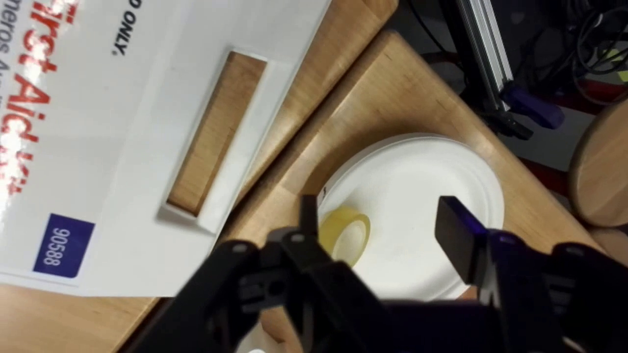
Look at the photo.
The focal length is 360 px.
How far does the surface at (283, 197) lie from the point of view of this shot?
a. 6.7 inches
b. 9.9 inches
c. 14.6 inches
b. 9.9 inches
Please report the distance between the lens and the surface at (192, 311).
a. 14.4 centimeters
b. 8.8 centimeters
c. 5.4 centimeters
b. 8.8 centimeters
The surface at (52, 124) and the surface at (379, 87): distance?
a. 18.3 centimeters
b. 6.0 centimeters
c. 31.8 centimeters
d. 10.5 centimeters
a. 18.3 centimeters
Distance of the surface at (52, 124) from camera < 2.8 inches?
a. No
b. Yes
a. No
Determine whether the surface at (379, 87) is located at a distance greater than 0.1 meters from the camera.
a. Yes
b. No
a. Yes
